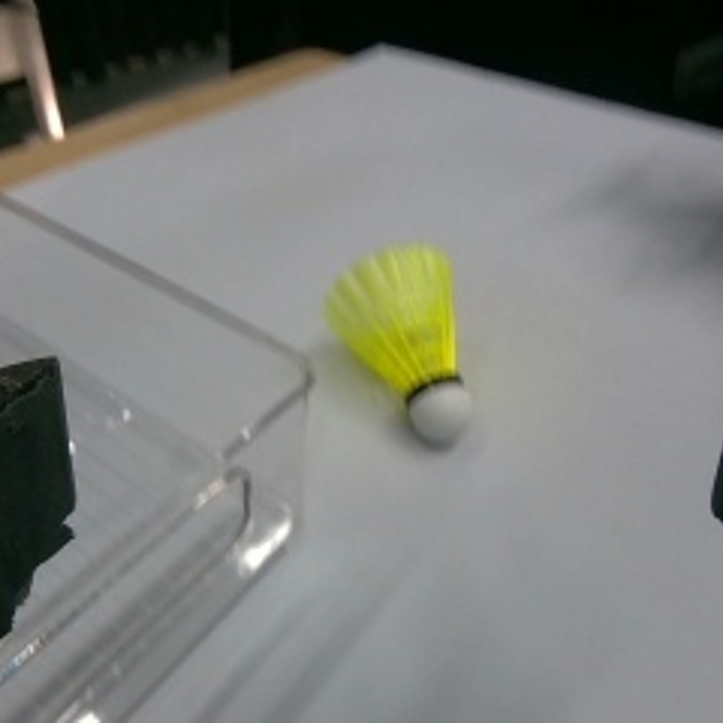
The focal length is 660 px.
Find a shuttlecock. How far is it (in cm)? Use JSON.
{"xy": [390, 305], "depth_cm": 28.7}
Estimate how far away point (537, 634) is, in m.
0.220
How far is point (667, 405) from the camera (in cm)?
31.0
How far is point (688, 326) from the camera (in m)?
0.358
